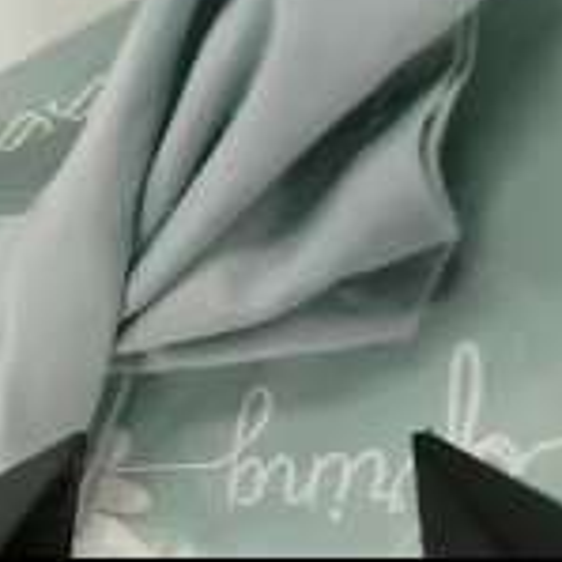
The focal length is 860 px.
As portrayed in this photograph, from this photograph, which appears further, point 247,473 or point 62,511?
point 247,473

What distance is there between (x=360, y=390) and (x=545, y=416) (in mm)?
50

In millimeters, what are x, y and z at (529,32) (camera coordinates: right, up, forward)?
(53, 54, 189)

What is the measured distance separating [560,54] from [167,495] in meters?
0.187

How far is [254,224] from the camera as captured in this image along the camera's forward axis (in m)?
0.238

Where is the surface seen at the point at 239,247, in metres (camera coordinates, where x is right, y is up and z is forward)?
(-0.012, 0.010, 0.242)

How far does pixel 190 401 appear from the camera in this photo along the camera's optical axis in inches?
10.78

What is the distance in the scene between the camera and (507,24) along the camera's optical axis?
19.2 centimetres

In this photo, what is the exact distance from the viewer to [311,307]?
0.238 m

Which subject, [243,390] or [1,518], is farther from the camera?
[243,390]

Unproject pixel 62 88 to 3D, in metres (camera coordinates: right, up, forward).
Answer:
(-0.068, 0.060, 0.266)

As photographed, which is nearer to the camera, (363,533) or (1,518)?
(1,518)

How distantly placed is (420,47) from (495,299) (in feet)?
0.204

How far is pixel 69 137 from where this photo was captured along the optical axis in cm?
27.0

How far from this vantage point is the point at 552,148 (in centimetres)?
19.3

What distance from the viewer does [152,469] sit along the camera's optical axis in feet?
0.953

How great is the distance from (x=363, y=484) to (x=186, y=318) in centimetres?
7.0

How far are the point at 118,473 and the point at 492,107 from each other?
0.591 ft

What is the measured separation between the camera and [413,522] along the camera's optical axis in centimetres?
23.8

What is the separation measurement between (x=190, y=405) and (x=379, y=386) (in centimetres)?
6.9

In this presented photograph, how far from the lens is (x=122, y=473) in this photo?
0.298 metres
